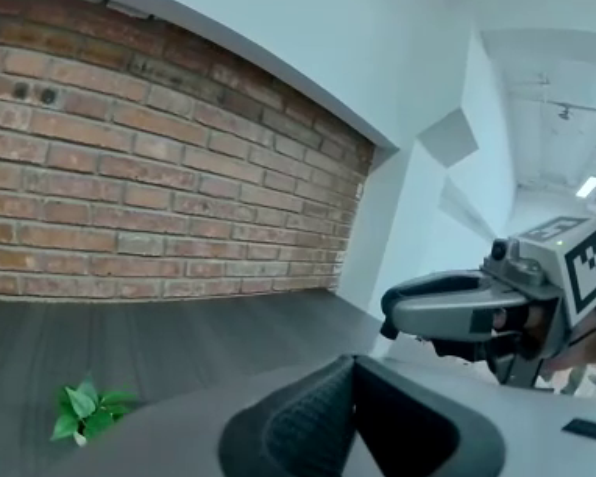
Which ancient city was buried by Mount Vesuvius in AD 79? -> The Roman city of Pompeii was buried by the eruption.
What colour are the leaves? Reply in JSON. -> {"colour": "green"}
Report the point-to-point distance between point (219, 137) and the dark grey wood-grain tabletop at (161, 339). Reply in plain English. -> The Euclidean distance from point (219, 137) to the dark grey wood-grain tabletop at (161, 339) measures 19.9 inches.
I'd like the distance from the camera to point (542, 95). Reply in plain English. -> Point (542, 95) sits 58.1 inches from the camera.
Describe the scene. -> A wide-angle view shows a dark surface in front of a brick wall, with white walls and a ceiling to the right. Black gripper fingers are at the bottom, and another gripper with a black-and-white marker is on the right. A bit of greenery sits at the lower left.
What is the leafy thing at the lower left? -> A small green plant
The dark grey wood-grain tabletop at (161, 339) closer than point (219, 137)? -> Yep.
